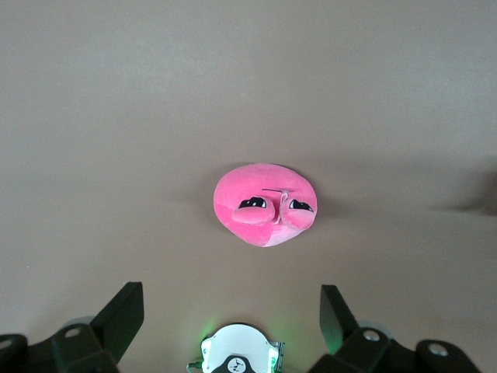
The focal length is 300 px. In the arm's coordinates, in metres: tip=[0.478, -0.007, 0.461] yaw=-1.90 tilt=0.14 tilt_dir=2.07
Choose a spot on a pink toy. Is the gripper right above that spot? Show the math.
Pink toy: pixel (265, 202)
Where the gripper would land: (264, 188)
Error right in the image ≈ 0.003 m
Error up in the image ≈ -0.013 m
Image right, in the arm's axes = (cos(yaw), sin(yaw)) = (cos(-1.90), sin(-1.90)) = (-0.323, -0.946)
Image up, in the arm's axes = (-sin(yaw), cos(yaw)) = (0.946, -0.323)
Move = error right × image right + error up × image up = 0.003 × (-0.323, -0.946) + (-0.013) × (0.946, -0.323) = (-0.013, 0.001) m
Goal = tip + move = (0.478, -0.007) + (-0.013, 0.001) = (0.465, -0.006) m
Distance to move = √((-0.013)² + 0.001²) = 0.013 m
Lined up (within 0.02 m)? 0.013 < 0.02, so yes
